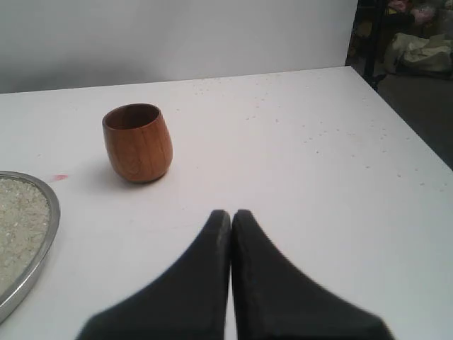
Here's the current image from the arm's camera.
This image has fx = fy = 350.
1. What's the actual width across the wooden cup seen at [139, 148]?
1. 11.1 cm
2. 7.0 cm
2. 7.0 cm
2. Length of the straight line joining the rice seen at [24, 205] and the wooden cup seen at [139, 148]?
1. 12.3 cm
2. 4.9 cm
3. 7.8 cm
1. 12.3 cm
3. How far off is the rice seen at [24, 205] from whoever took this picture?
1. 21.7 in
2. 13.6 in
2. 13.6 in
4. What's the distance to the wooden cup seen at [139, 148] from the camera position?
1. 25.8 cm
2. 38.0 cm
2. 38.0 cm
